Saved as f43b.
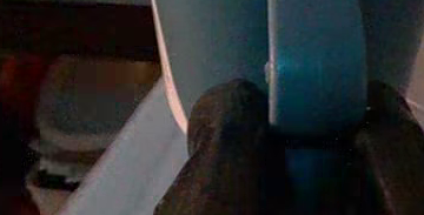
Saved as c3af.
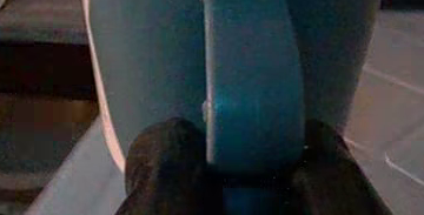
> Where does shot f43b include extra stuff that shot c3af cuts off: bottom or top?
bottom
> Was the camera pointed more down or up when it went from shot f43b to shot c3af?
up
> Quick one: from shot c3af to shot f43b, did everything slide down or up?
up
